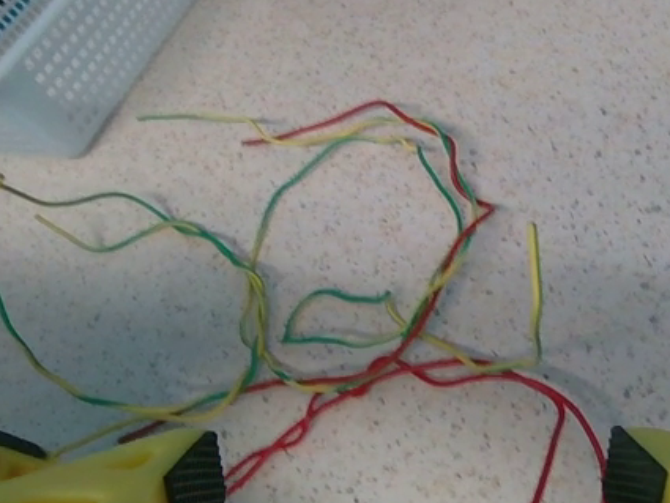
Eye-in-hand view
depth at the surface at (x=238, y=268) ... 15.0 inches
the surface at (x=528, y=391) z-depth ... 10.6 inches
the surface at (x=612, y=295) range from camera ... 10.9 inches
